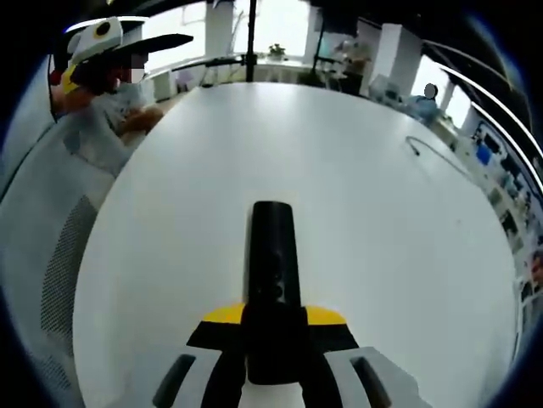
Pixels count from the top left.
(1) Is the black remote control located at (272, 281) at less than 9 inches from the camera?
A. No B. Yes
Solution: B
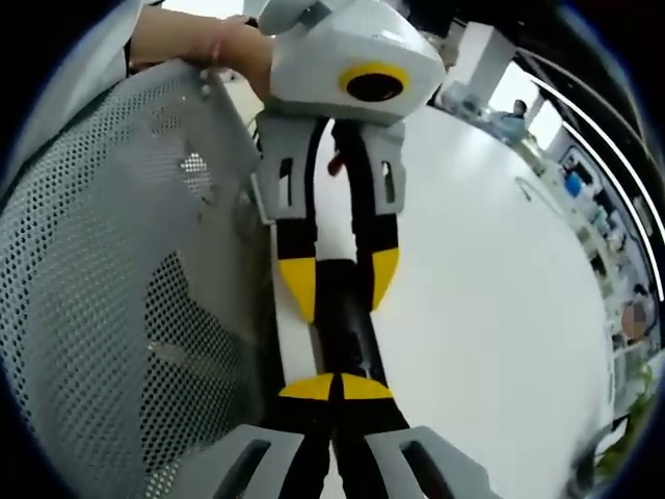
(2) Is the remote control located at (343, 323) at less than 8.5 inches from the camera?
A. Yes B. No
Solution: A
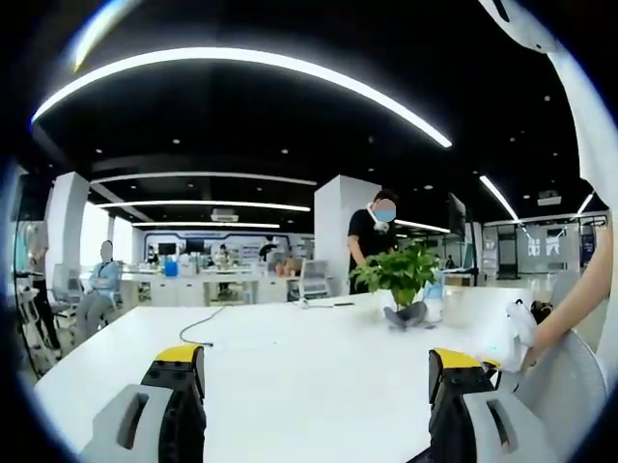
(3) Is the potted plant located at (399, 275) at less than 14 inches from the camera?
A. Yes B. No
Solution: B
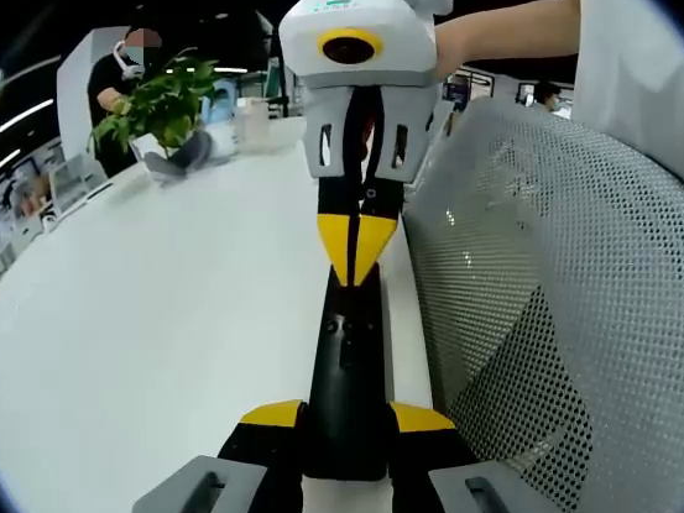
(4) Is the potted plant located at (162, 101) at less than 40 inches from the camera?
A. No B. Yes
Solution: B
